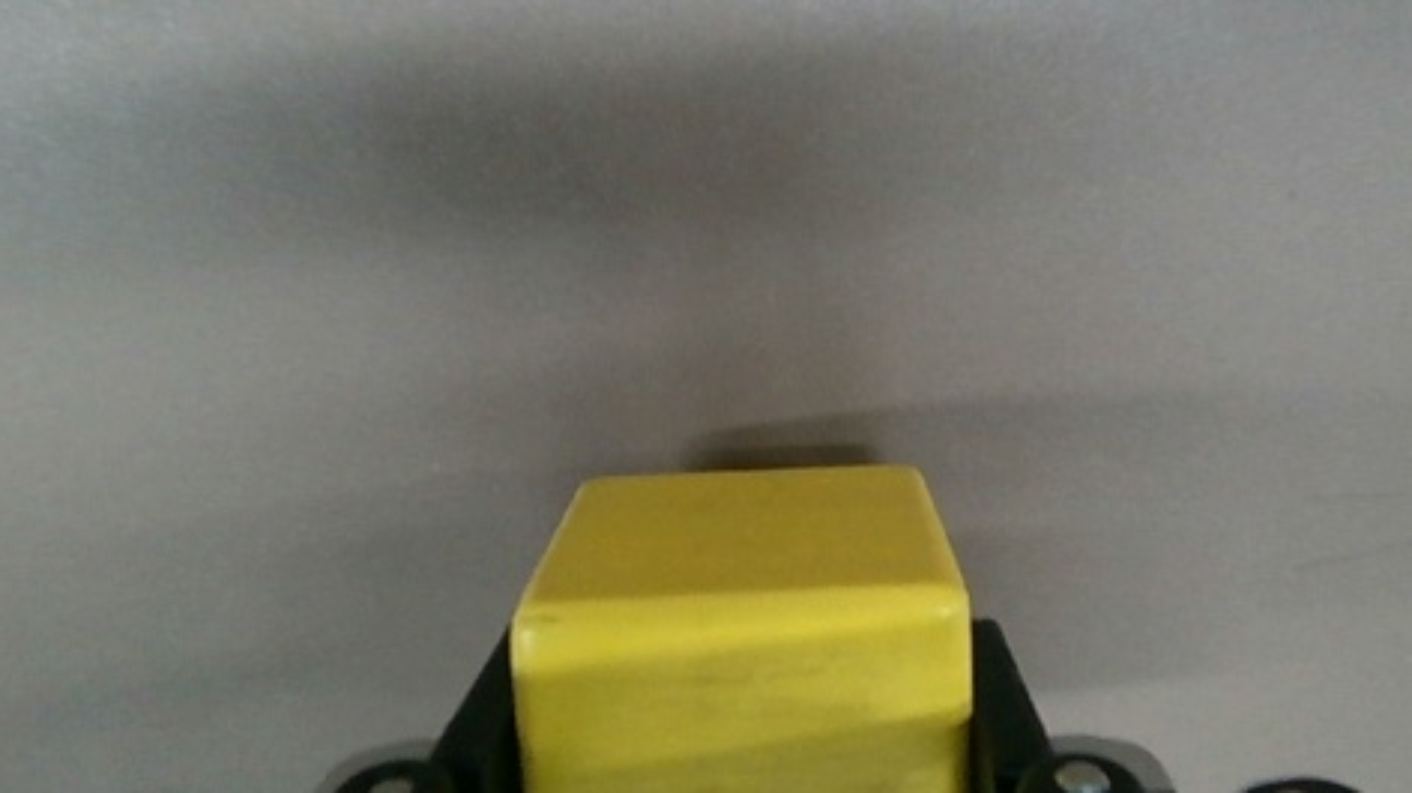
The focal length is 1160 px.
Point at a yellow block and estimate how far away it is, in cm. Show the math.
Location: (743, 644)
Endpoints: (521, 727), (966, 714)
Span in the image = sqrt((966 - 521)^2 + (727 - 714)^2) = 445 px
Actual span ≈ 4.8 cm
Depth = focal length * actual span / span in the image = 1160 * 4.8 / 445 = 12.5 cm
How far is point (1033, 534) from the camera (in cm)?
18.6
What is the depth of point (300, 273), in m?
0.175
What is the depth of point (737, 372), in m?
0.179
